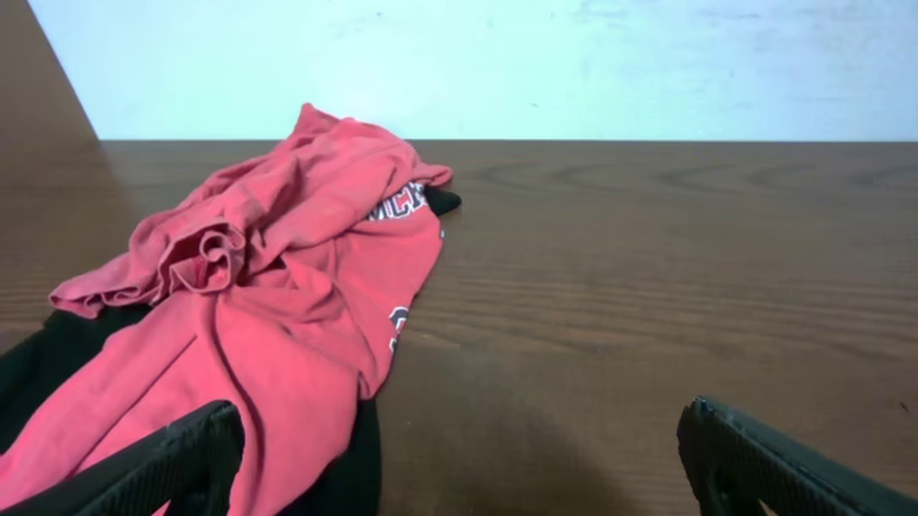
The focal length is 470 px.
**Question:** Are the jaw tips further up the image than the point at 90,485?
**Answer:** Yes.

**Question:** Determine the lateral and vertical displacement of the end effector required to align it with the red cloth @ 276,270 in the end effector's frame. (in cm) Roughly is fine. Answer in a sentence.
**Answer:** Move 12 centimeters to the left and 6 centimeters down.

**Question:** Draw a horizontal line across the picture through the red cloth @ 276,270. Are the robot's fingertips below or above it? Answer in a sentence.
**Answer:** In the picture, the robot's fingertips are below the red cloth @ 276,270.

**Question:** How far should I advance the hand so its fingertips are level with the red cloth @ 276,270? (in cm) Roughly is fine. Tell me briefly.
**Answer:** About 18 centimeters, forward only.

